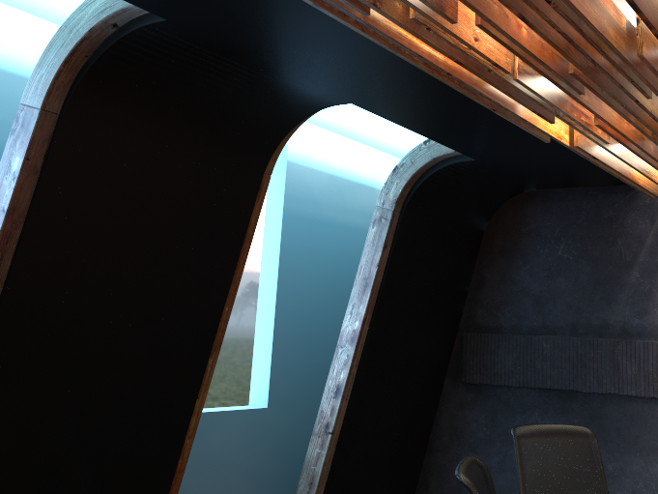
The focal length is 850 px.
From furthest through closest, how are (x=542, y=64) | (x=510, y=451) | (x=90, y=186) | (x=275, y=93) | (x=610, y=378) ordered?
(x=510, y=451), (x=610, y=378), (x=275, y=93), (x=90, y=186), (x=542, y=64)

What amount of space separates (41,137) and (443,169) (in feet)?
11.4

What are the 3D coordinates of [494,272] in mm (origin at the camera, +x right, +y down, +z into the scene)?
(1553, 236, 8012)

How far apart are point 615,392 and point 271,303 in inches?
118

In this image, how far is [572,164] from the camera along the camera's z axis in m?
6.52

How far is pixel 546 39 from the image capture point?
340cm

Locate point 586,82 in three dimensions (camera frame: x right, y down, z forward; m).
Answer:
(1.25, -0.79, 3.98)

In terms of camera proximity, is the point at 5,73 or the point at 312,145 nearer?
the point at 5,73

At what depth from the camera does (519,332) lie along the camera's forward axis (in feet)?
25.6

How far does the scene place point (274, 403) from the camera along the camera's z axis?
7.47 meters

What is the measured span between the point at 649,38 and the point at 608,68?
0.84 ft

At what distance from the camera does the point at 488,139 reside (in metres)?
5.81

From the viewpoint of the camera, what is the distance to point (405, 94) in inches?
189

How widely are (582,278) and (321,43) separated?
436cm

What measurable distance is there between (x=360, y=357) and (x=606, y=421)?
7.17 ft

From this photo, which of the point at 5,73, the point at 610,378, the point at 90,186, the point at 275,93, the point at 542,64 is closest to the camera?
the point at 542,64

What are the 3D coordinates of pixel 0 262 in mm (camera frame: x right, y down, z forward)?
(-1549, 61, 4187)

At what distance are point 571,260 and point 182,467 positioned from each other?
3852mm

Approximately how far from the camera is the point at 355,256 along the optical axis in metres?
8.48

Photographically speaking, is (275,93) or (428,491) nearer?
(275,93)

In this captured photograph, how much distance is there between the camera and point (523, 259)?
7858mm

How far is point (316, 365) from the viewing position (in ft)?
26.1

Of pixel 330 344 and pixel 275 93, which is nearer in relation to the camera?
pixel 275 93
